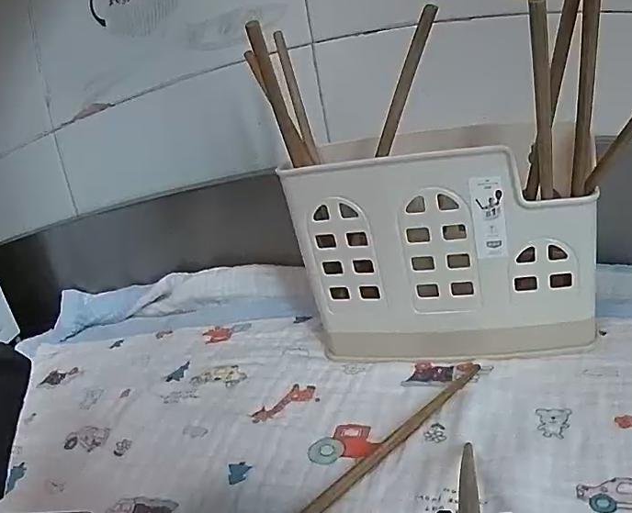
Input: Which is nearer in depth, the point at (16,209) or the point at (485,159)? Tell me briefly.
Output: The point at (485,159) is in front.
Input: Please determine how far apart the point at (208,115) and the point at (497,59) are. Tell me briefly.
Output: About 10.5 inches apart.
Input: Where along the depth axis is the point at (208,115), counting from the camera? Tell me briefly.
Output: 21.1 inches from the camera.
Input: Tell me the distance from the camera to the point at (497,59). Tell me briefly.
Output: It's 16.9 inches away.
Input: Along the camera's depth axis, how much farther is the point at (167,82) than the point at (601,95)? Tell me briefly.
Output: I'd say 5.1 inches.
